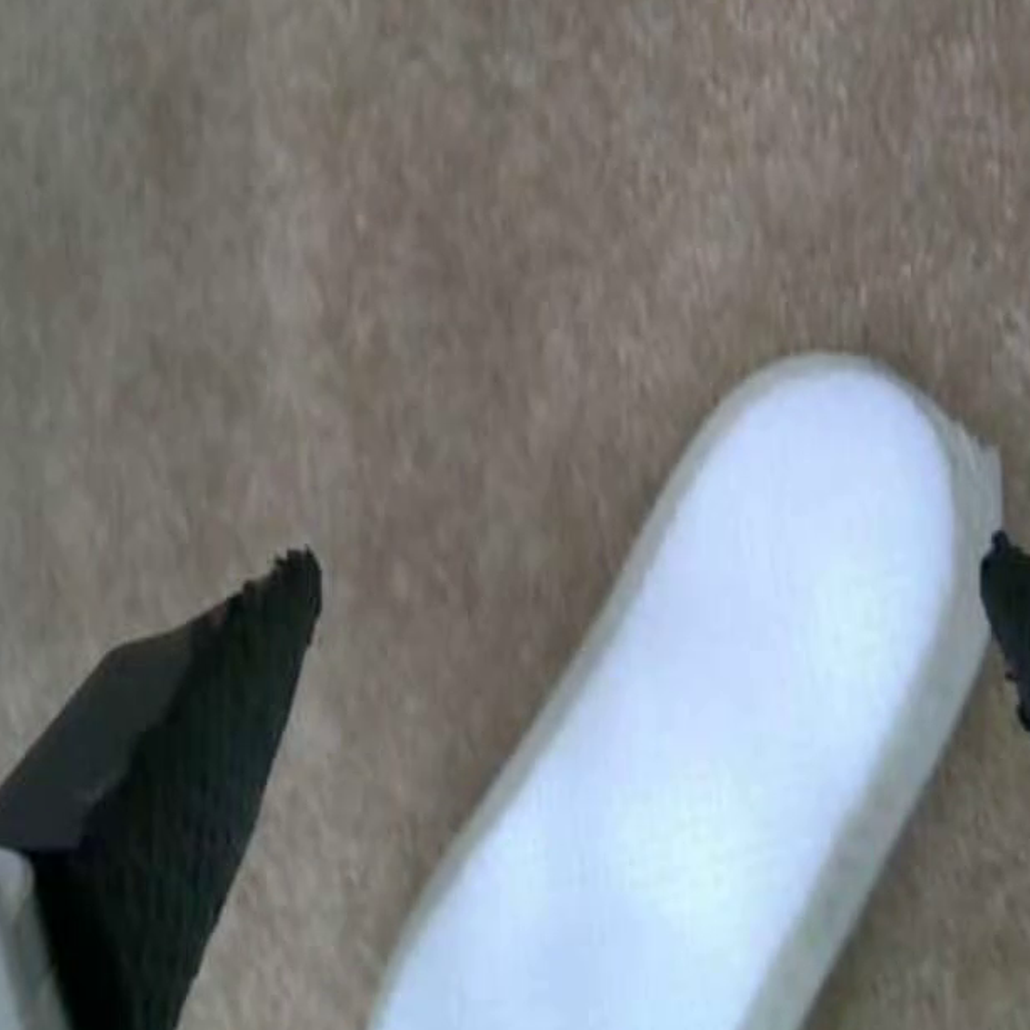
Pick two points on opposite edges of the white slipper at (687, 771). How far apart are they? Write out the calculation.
Actual span ≈ 9.8 cm
Opposite edges: (549, 700), (877, 871)
Span in pixels = √((877 − 549)² + (871 − 700)²) = 370 px
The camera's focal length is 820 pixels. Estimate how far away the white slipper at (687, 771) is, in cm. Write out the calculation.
Distance = focal length × actual span / span in pixels = 820 × 9.8 / 370 = 21.7 cm
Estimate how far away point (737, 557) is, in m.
0.215
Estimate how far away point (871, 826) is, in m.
0.203
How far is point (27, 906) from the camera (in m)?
0.068
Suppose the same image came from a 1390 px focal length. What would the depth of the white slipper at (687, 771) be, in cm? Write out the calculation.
Distance = focal length × actual span / span in pixels = 1390 × 9.8 / 370 = 36.8 cm
